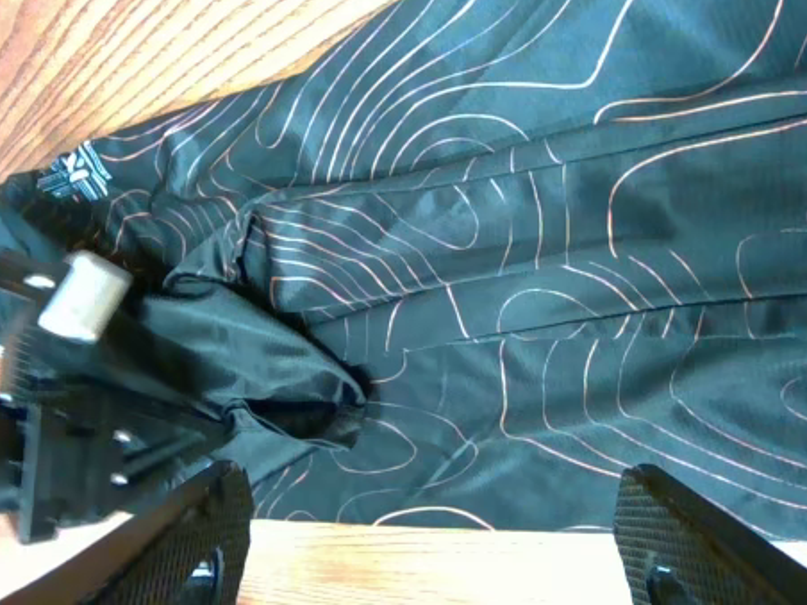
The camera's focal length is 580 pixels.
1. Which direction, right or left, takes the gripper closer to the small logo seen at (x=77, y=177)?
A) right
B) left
B
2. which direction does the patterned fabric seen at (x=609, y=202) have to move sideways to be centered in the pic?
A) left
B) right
A
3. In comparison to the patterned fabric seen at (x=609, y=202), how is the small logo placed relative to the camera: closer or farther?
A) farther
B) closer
A
